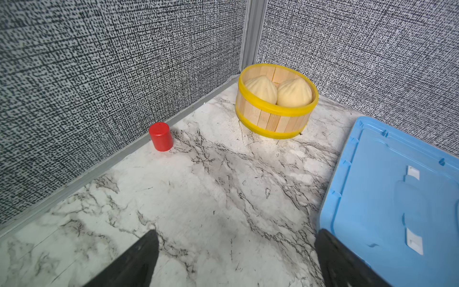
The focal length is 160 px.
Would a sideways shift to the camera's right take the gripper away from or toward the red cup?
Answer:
Away from.
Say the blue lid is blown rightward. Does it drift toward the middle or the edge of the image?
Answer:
The edge.
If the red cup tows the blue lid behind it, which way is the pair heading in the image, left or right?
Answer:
Left.
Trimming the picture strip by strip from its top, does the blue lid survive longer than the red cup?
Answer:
Yes.
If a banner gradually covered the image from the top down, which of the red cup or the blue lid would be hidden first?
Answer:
The red cup.
